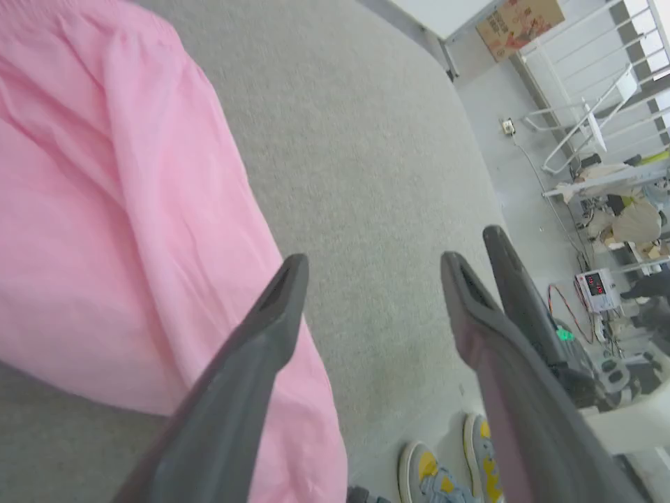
[request] Depth estimate for the point at (42, 80), please.
A: 0.086 m
B: 0.268 m
C: 0.151 m
D: 0.048 m
[reply] C
[request] So how far away from us is the point at (421, 220) in this picture?
A: 0.219 m
B: 0.353 m
C: 0.568 m
[reply] B
[request] closest to cam between the point at (410, 314) and the point at (38, 359)?
A: the point at (38, 359)
B: the point at (410, 314)
[reply] A
